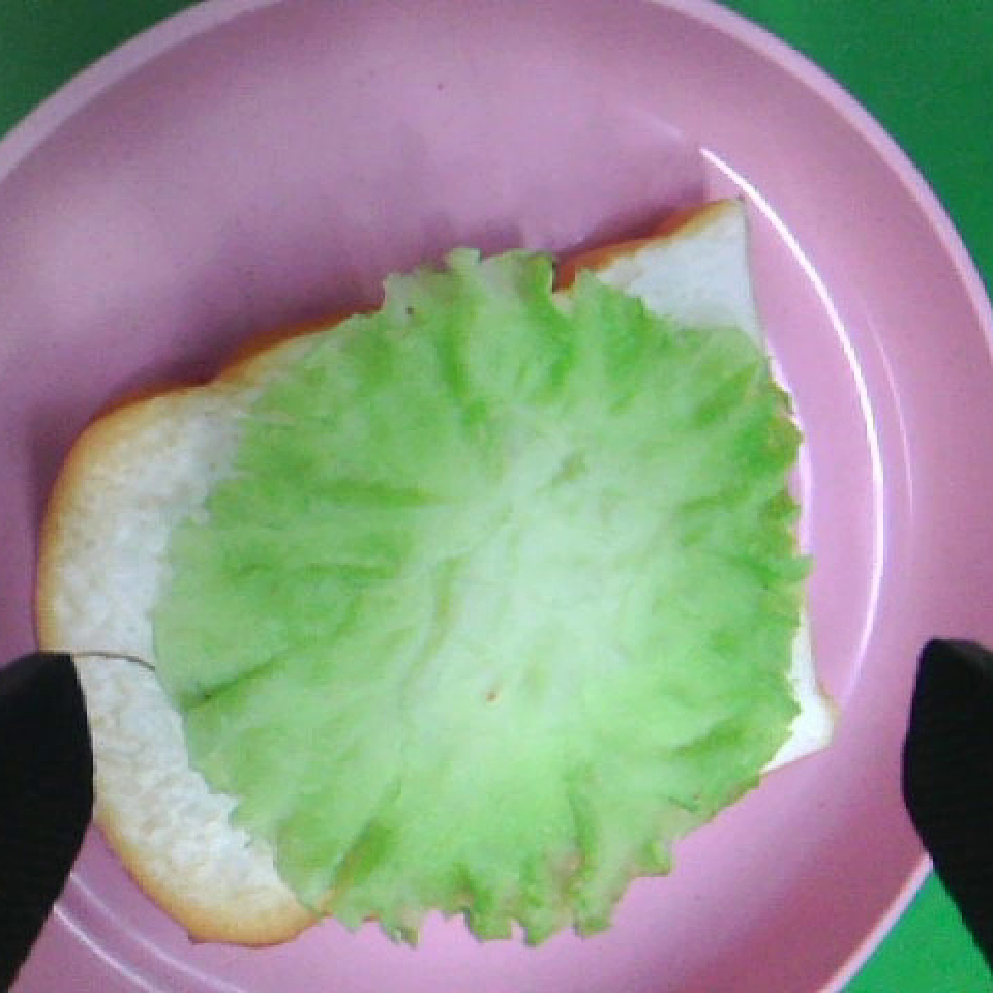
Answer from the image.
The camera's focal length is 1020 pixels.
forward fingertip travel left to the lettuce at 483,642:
4.9cm
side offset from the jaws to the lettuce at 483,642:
Left 0.2cm
